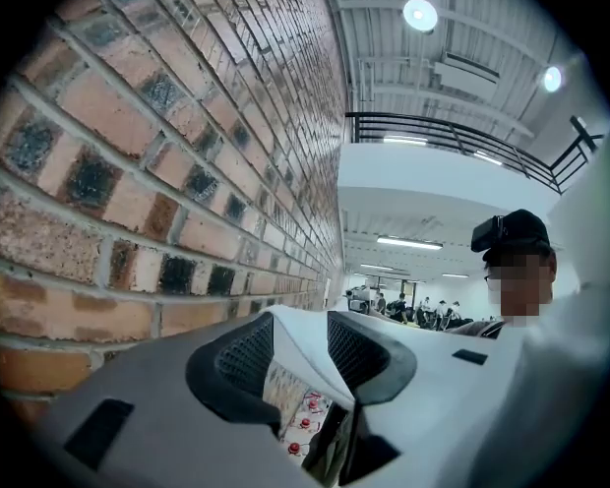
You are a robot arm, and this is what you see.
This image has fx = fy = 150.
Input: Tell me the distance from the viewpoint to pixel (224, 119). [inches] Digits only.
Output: 6.7
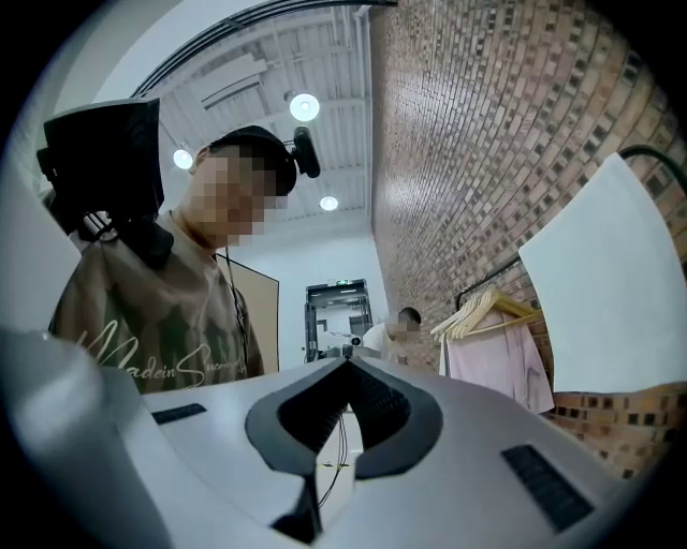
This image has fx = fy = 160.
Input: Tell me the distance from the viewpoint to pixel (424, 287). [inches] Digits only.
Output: 76.9
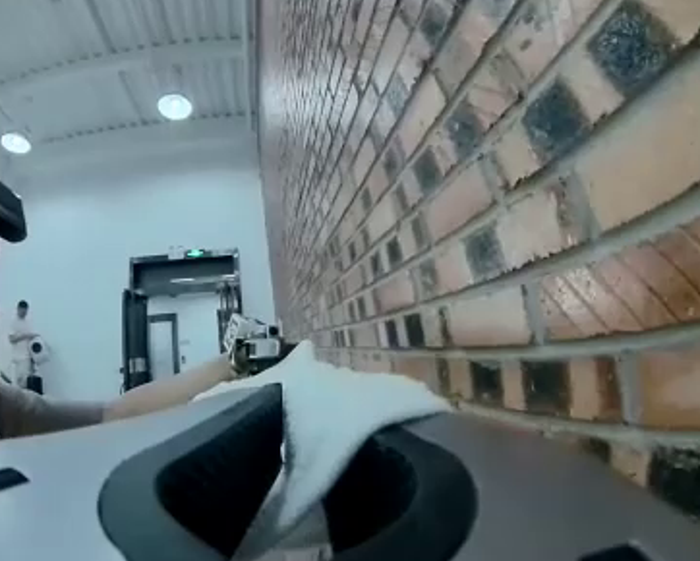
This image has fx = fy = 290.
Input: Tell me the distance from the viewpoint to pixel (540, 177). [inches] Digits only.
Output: 8.1
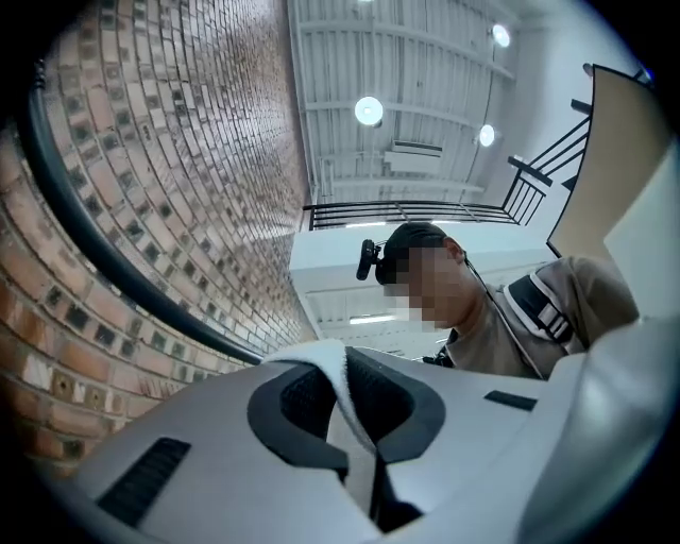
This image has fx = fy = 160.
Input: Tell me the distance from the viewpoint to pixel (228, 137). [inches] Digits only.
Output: 22.1
